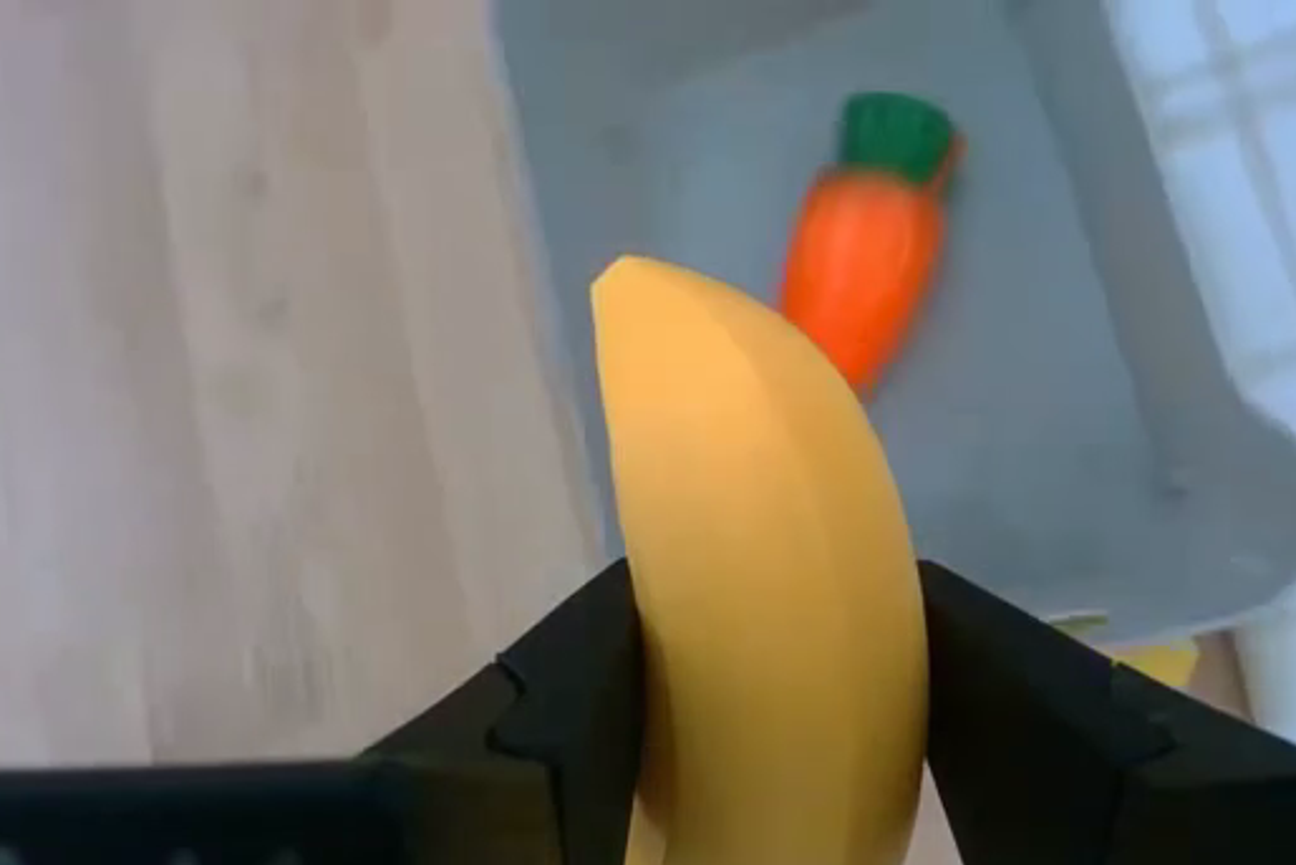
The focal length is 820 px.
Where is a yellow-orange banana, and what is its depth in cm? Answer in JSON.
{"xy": [757, 558], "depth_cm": 7.8}
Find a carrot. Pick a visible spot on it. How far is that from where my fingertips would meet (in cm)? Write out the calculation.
Where the fingertips would meet: at (788, 605), depth ≈ 11.0 cm
Carrot: at (866, 243), depth ≈ 20.2 cm
Forward = object depth - fingertip depth = 20.2 - 11.0 = 9.2 cm
Right of the fingertips ≈ 2.8 cm
Down from the fingertips ≈ -7.3 cm
Total distance = √(forward² + right² + down²) = √(9.2² + 2.8² + (-7.3)²) = 12.1 cm
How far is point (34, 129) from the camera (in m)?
0.33
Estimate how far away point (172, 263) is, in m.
0.31
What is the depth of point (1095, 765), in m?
0.06
